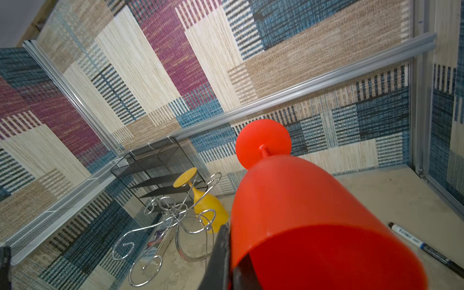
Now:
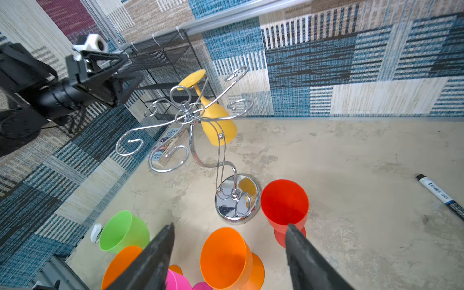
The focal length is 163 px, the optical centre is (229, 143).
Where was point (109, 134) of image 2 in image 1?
[102, 238]
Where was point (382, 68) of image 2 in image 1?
[327, 139]
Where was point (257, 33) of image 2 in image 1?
[229, 130]
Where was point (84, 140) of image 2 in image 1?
[75, 250]
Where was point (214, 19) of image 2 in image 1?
[195, 128]
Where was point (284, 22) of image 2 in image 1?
[247, 121]
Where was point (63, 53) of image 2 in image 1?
[70, 170]
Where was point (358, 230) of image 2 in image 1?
out of view
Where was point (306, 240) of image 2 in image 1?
moved
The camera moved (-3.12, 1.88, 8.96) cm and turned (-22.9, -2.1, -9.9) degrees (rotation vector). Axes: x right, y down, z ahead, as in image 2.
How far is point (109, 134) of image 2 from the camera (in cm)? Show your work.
Same point in image 1: (102, 238)
Lens distortion: small, but non-square pixels can throw off triangulation
Estimated depth ≈ 74.5 cm
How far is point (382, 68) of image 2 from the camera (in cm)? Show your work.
Same point in image 1: (327, 139)
Lens distortion: small, but non-square pixels can throw off triangulation
Estimated depth ≈ 46.5 cm
